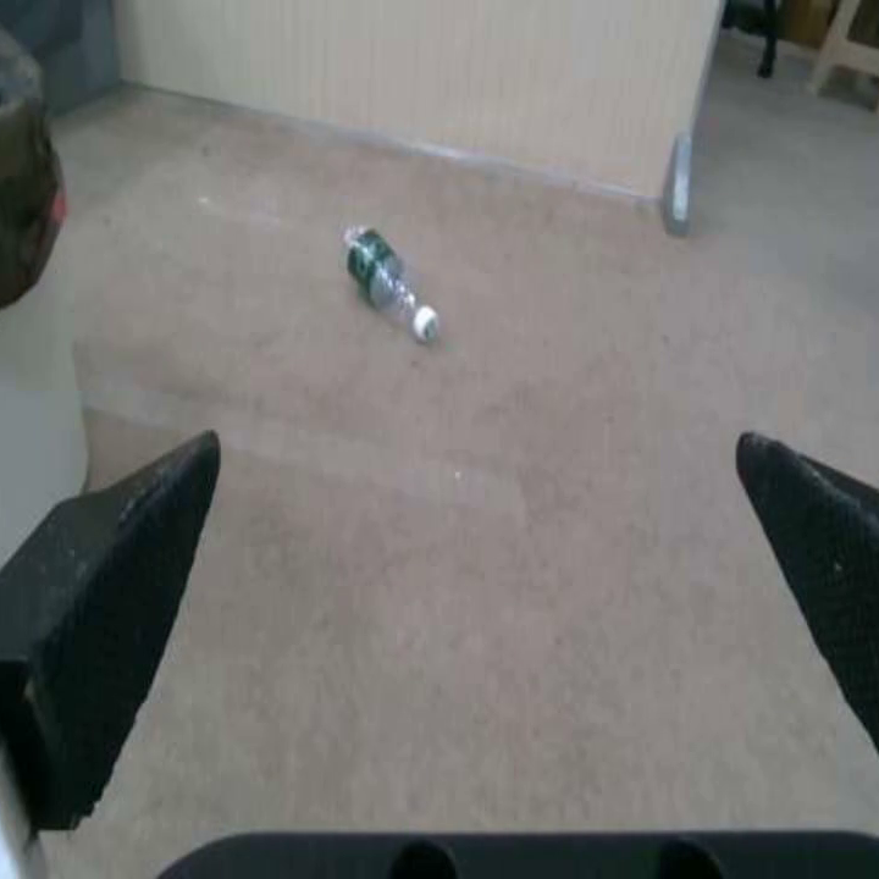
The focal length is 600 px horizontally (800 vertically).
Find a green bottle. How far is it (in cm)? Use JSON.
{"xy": [387, 280], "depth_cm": 79.5}
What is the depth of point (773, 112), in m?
2.07
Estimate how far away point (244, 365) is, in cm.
68.0
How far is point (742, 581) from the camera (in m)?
0.55
